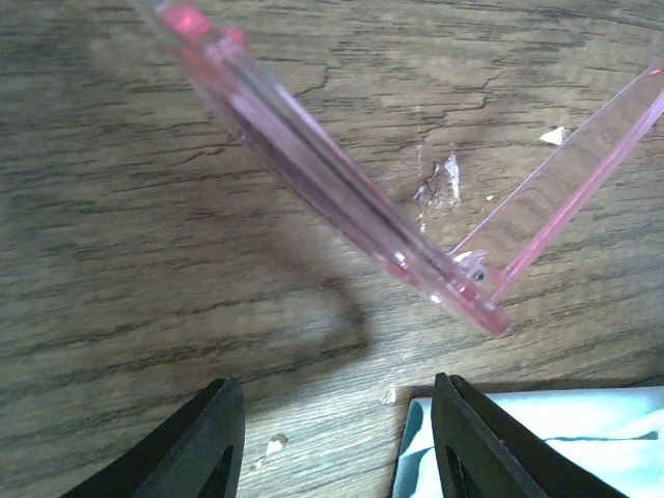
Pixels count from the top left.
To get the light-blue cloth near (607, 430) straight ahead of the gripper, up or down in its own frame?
down

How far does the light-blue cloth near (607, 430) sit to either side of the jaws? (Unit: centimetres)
10.1 centimetres right

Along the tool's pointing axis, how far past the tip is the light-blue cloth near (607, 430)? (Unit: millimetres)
37 millimetres

